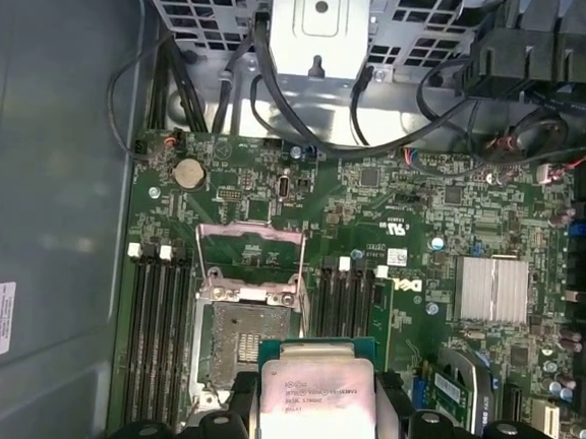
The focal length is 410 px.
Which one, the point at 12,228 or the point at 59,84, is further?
the point at 59,84

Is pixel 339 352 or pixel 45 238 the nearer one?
pixel 339 352

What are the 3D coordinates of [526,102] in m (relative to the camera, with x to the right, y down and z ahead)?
(0.137, -0.069, 0.236)

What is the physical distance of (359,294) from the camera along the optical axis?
0.868ft

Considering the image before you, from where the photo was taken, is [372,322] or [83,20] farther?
[372,322]

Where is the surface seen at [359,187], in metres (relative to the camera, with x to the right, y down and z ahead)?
(0.046, -0.022, 0.277)

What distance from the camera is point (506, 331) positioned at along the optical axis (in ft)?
0.880

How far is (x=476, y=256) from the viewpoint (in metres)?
0.269

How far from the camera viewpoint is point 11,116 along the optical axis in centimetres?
15.4

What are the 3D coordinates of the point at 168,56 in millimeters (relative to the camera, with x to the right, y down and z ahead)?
(-89, -117, 290)

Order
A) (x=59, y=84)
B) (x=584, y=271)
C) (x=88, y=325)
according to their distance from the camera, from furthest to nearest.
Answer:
(x=584, y=271)
(x=88, y=325)
(x=59, y=84)

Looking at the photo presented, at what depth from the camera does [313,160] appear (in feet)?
0.915

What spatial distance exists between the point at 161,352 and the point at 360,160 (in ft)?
0.612

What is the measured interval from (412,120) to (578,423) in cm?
23.4

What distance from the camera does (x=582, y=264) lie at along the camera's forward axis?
264 millimetres

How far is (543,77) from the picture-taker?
0.207 metres

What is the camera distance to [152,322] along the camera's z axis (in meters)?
0.266

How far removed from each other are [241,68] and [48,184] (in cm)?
16.5

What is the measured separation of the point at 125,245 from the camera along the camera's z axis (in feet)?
0.897

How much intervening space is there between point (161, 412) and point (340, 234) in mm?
168

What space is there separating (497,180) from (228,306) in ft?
0.665

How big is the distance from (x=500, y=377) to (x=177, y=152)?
0.875ft

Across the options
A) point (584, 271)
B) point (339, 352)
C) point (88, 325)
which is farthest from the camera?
point (584, 271)
